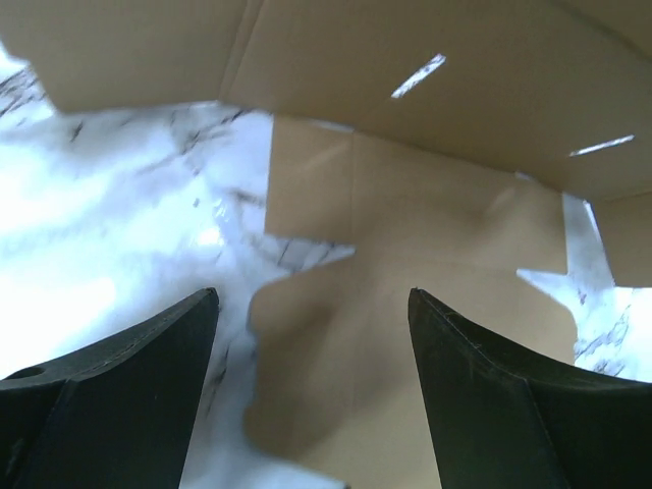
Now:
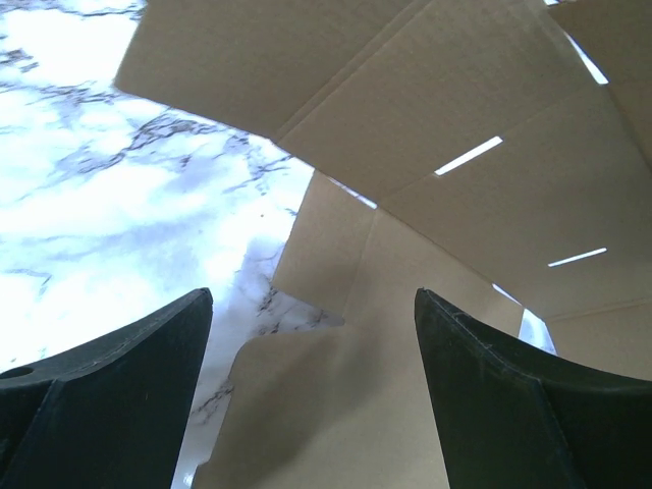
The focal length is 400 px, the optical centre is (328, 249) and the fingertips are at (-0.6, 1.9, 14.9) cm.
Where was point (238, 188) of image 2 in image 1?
[160, 167]
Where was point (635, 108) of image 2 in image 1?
out of view
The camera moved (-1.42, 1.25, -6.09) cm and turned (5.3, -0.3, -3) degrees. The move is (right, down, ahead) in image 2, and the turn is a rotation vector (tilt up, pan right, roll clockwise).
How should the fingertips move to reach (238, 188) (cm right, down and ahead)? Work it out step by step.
Match in image 1: (160, 167)
Lens distortion: small
Without the rotation = (160, 167) rotated by (-5.3, 0.3, 3) degrees = (169, 197)
Disparity in x = 169 − 238 = -69 px
Pixels from centre = 169 − 328 = -159 px
Depth = (focal length × move right − pixels from centre × move ahead) ÷ disparity = (400 × (-1.42) − (-159) × (-6.09)) ÷ (-69) = (-568 − 968.31) ÷ (-69) = -1536.31 ÷ (-69) = 22.3 cm
Right of the camera = (x − centre x) × depth ÷ focal length = (238 − 328) × 22.3 ÷ 400 = -5.0 cm
Down from the camera = (y − centre y) × depth ÷ focal length = (188 − 249) × 22.3 ÷ 400 = -3.4 cm
From the fingertips = (right, down, depth) − fingertips = (-5.0, -3.4, 22.3) − (-0.6, 1.9, 14.9) = (-4.4, -5.3, 7.4) cm
Between the fingers? no
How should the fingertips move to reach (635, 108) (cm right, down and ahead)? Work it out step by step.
Match in image 1: out of view, so can't triangulate
Depth ≈ 13.0 cm
Right of the camera = (x − centre x) × depth ÷ focal length = (635 − 328) × 13.0 ÷ 400 = 10.0 cm
Down from the camera = (y − centre y) × depth ÷ focal length = (108 − 249) × 13.0 ÷ 400 = -4.6 cm
From the fingertips = (right, down, depth) − fingertips = (10.0, -4.6, 13.0) − (-0.6, 1.9, 14.9) = (10.6, -6.5, -1.9) cm
Between the fingers? no
